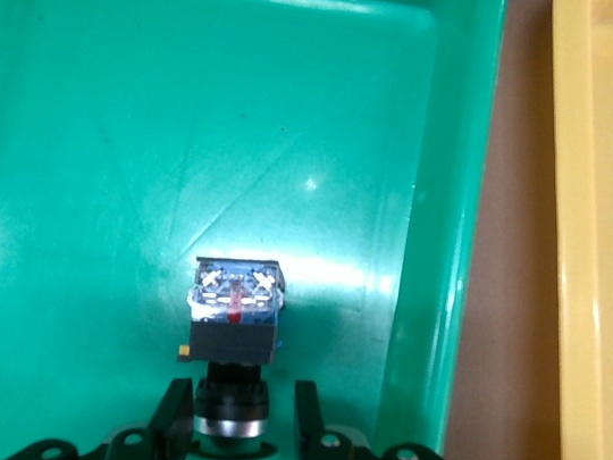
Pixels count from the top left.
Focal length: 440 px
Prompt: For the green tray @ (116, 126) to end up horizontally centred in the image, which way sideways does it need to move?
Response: Right.

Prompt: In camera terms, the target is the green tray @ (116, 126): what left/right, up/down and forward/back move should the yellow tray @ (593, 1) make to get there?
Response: Left by 21.0cm; down by 4.6cm; forward by 2.4cm.

